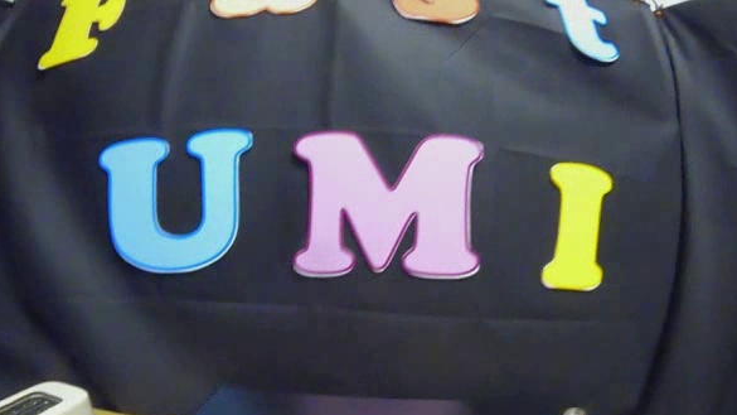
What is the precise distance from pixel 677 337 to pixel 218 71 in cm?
132.5

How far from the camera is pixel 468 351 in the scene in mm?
803

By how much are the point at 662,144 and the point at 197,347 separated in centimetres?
130.4

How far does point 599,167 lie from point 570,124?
0.134m

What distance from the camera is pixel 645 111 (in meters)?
0.932

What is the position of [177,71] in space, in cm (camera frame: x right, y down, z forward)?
(-41.2, -38.1, 82.1)

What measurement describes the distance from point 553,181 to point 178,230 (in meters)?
0.810

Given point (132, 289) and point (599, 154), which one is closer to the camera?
point (132, 289)

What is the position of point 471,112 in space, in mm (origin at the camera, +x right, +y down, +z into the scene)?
(221, -246, 869)

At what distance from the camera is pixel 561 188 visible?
0.869 meters

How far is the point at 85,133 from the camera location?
78.6 cm

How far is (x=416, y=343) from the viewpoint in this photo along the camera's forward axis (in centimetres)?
79.5

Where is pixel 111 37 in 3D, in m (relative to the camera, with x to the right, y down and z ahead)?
(-0.621, -0.558, 0.822)

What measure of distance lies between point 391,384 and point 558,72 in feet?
3.076

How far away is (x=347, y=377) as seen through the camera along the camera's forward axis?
2.535 ft

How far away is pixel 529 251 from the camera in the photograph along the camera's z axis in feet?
2.765

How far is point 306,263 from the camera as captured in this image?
79.6 cm

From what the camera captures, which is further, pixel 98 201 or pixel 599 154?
pixel 599 154

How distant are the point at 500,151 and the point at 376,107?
28.2 centimetres

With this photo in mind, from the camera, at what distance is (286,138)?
0.824m
